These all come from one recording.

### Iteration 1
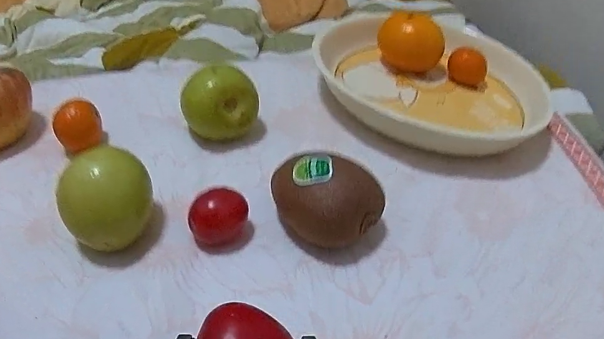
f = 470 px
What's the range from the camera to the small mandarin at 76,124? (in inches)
11.8


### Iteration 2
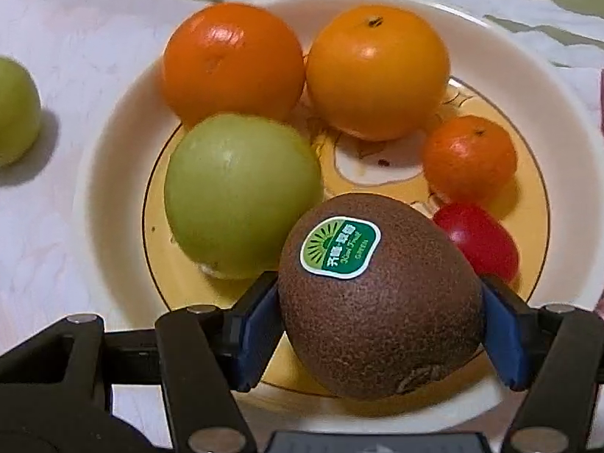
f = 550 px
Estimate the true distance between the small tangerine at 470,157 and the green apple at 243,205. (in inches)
3.3

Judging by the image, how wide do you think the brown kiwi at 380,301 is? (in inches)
1.8

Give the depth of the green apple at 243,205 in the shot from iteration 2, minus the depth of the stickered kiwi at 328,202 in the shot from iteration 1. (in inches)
-2.4

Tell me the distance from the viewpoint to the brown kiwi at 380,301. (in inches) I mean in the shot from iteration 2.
4.5

